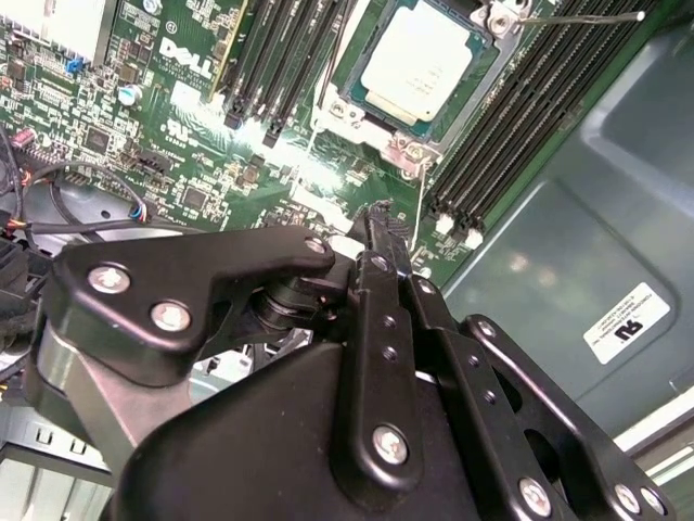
Input: Q: distance between the point at (x=558, y=279) and the point at (x=691, y=161) (mm)?
Output: 66
Input: From the camera's point of view, is the point at (x=558, y=279) more than 110 millimetres away?
Output: yes
Input: Relative to the camera, is the point at (x=691, y=161) nearer than the point at (x=197, y=410)?
Output: no
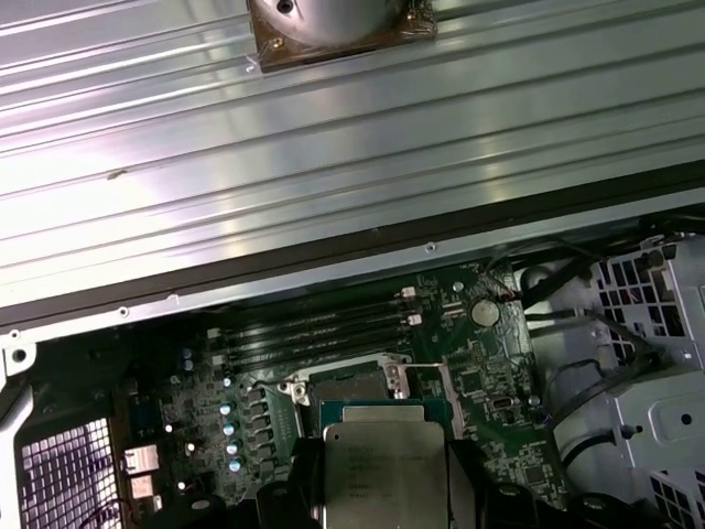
Input: Q: distance between the point at (x=89, y=143) and the point at (x=202, y=143) (mm)?
Output: 104
Input: From the camera's point of view, is the point at (x=133, y=71) more than 300 millimetres away?
Output: yes
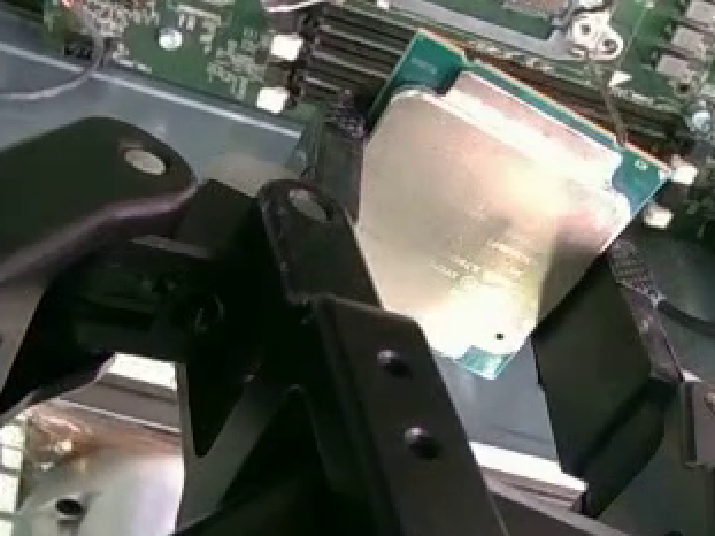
Input: Q: distance between the point at (x=279, y=362) and the point at (x=235, y=212) (mm)?
Output: 29
Input: From the camera's point of view, is the point at (x=555, y=63) more than 700 millimetres away?
Output: no
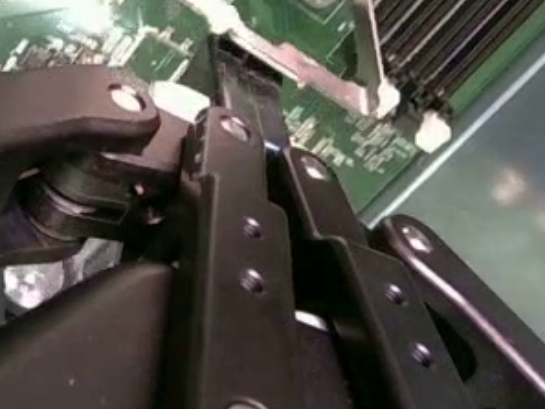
Input: Q: distance between the point at (x=276, y=294) and the point at (x=145, y=66) (mm)?
Output: 137
Input: From the camera's point of view, is the point at (x=470, y=103) more than 95 millimetres away?
Output: yes
